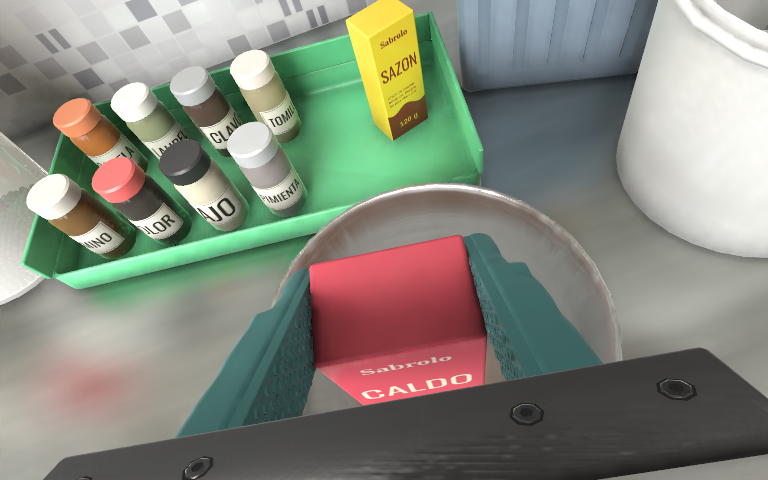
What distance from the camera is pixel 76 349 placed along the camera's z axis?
0.458 m

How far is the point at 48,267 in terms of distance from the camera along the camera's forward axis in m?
0.463

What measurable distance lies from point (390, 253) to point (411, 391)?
71mm

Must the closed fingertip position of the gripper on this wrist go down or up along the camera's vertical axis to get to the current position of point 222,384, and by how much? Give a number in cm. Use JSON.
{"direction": "down", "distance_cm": 2.0}

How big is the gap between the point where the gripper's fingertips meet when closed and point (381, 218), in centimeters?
19.0

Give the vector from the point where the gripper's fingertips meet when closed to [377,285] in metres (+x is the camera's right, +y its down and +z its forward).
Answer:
(-0.007, 0.000, -0.026)

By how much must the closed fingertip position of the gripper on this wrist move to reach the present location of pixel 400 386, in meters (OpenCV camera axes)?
(0.003, 0.046, 0.002)

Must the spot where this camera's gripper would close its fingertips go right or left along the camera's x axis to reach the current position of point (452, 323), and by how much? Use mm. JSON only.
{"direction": "right", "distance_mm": 18}

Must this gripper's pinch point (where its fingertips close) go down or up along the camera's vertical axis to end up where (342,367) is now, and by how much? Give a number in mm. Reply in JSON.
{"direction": "down", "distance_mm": 28}

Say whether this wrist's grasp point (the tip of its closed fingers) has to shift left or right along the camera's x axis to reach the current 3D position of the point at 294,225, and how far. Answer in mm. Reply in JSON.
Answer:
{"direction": "left", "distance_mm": 95}

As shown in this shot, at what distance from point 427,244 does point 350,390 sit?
0.069m

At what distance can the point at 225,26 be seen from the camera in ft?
2.029

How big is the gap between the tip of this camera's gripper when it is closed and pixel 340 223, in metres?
0.177

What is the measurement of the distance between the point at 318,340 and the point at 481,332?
2.16 inches

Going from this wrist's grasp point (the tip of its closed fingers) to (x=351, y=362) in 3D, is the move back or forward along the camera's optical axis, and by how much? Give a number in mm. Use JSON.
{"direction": "back", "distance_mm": 36}

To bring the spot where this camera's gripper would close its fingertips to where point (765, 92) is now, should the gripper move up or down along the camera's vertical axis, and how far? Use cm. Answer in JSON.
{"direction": "up", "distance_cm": 10.0}

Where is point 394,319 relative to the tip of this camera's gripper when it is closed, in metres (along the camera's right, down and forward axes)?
(-0.001, 0.011, -0.033)

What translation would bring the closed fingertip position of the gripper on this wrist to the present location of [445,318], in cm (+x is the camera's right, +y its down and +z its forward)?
(1.6, 1.0, -3.6)

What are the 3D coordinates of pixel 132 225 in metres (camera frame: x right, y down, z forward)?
(-0.295, -0.017, 0.523)

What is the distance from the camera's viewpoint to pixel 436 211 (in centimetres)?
37.3
